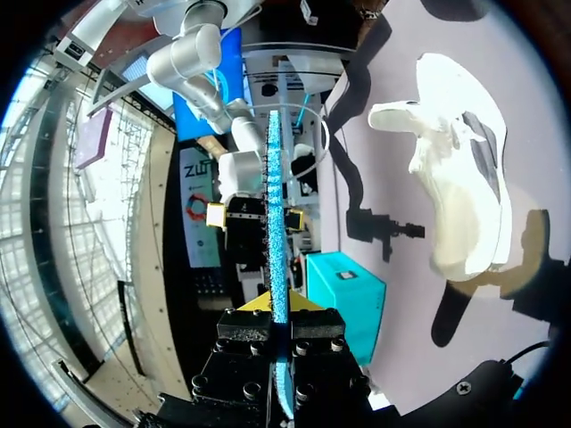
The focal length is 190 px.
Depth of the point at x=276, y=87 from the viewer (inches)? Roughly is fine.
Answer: Approx. 123 in
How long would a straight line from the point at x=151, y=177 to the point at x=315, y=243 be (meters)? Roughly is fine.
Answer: Approx. 5.26 m
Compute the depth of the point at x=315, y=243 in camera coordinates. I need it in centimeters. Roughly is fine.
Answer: Approx. 257 cm
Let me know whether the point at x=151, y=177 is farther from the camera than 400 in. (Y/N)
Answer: N
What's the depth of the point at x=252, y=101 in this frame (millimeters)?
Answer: Approx. 3743 mm
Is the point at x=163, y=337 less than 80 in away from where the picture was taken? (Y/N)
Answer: N
